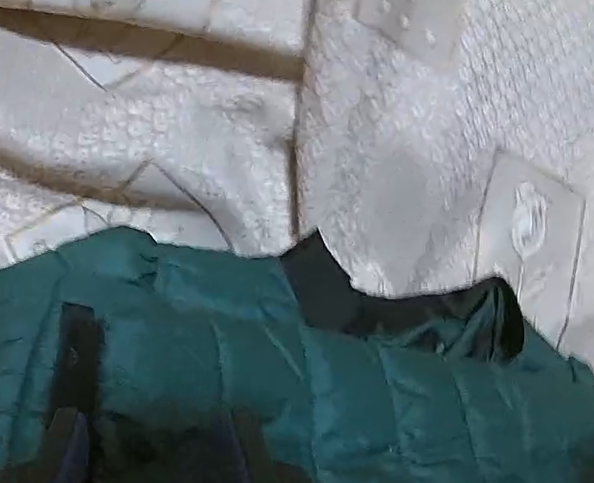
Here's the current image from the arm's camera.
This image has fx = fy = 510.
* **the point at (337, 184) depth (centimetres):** 30.1
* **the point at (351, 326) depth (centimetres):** 28.2
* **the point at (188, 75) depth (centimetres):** 31.0
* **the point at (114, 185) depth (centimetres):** 27.5
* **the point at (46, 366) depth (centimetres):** 18.4
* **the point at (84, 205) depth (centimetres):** 28.0
